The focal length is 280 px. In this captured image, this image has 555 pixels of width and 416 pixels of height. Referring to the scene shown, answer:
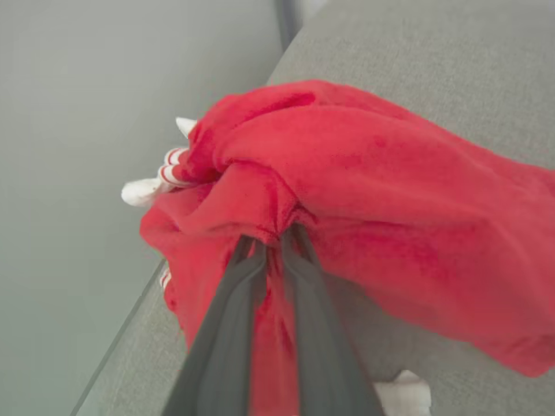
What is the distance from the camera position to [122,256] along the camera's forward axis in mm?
437

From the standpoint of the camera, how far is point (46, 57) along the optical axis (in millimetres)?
251

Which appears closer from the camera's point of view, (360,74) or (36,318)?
(360,74)

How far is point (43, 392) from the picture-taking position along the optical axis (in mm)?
412

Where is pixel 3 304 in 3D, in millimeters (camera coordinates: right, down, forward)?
(-303, 107, 312)

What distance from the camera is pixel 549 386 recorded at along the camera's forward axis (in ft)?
0.490

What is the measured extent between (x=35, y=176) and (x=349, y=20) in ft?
1.201

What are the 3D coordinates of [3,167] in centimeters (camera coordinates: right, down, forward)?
(-25.5, -3.8, 26.2)

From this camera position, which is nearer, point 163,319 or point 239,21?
point 163,319

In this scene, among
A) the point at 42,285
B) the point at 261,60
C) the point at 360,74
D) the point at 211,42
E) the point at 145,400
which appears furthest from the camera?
the point at 261,60

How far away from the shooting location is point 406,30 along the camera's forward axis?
266mm

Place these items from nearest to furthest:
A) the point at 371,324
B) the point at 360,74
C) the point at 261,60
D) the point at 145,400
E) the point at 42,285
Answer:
1. the point at 371,324
2. the point at 145,400
3. the point at 360,74
4. the point at 42,285
5. the point at 261,60

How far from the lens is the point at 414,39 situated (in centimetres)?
25.9

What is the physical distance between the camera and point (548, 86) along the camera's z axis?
0.690 feet

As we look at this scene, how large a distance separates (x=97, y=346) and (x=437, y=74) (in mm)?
603

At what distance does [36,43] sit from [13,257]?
22.0cm

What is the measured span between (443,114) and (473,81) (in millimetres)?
44

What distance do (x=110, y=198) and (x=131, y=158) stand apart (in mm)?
59

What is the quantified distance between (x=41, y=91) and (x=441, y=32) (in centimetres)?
38.1

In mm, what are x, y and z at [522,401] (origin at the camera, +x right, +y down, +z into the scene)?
(139, 111, 151)

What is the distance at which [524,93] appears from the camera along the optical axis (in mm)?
212

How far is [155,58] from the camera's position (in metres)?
0.339

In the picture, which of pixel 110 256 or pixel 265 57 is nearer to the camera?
pixel 110 256
